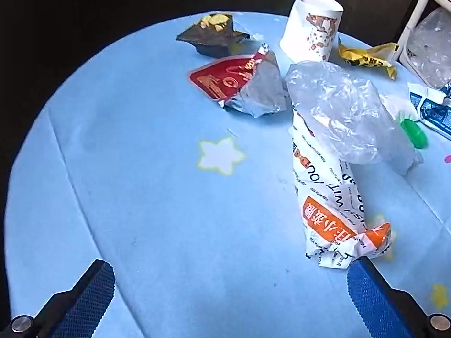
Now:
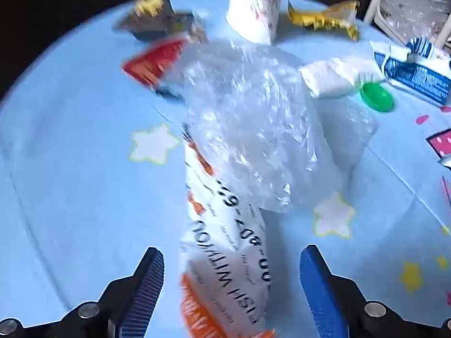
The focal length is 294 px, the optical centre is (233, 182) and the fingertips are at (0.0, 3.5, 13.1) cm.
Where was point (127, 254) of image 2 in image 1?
[193, 254]
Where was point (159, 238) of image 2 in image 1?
[226, 244]
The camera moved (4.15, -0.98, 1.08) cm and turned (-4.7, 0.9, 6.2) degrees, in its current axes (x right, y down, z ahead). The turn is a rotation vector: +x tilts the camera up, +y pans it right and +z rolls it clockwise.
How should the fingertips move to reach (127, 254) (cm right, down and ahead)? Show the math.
In image 1: (193, 254)
Lens distortion: too large to triangulate
Estimated depth ≈ 16.6 cm
Right of the camera ≈ -6.4 cm
Down from the camera ≈ 4.3 cm
From the fingertips = (right, down, depth) − fingertips = (-6.4, 4.3, 16.6) − (0.0, 3.5, 13.1) = (-6.4, 0.8, 3.5) cm
Between the fingers? no
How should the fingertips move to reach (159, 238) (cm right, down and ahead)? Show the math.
In image 1: (226, 244)
Lens distortion: small
With the camera's turn undone = (226, 244) rotated by (4.7, -0.9, -6.2) degrees = (227, 220)
Shift in x = 227 − 159 = 68 px
Pixels from centre = 227 − 233 = -6 px
Depth = (focal length × move right − pixels from centre × move ahead) / shift = (294 × 4.15 − (-6) × 1.08) / 68 = (1220.1 − (-6.48)) / 68 = 1226.58 / 68 = 18.0 cm
Right of the camera ≈ -4.7 cm
Down from the camera ≈ 3.5 cm
From the fingertips = (right, down, depth) − fingertips = (-4.7, 3.5, 18.0) − (0.0, 3.5, 13.1) = (-4.7, 0.0, 4.9) cm
Between the fingers? no
